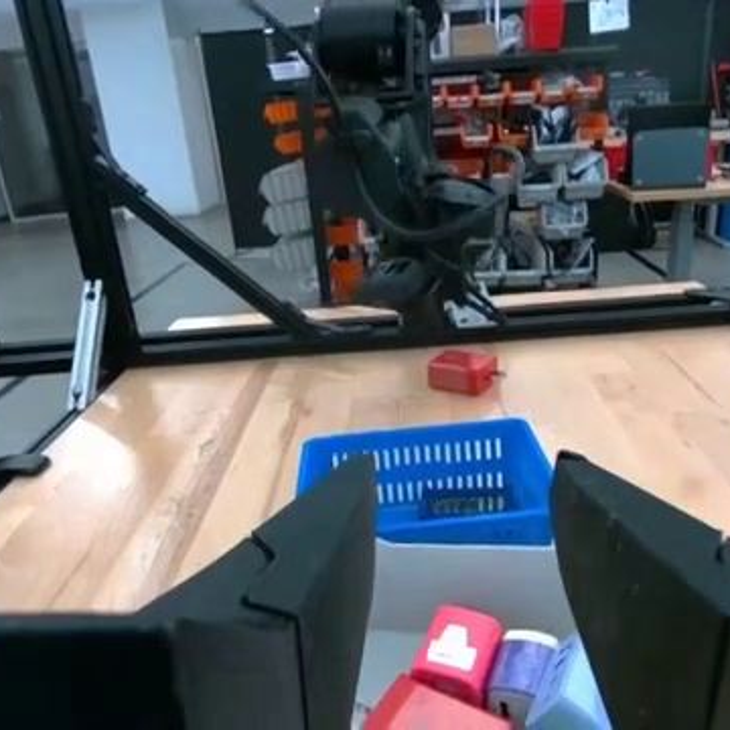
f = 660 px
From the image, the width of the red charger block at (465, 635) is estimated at 3.1 cm.
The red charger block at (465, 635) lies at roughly 29.8 cm from the camera.
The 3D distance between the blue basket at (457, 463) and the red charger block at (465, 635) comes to 15.6 cm.
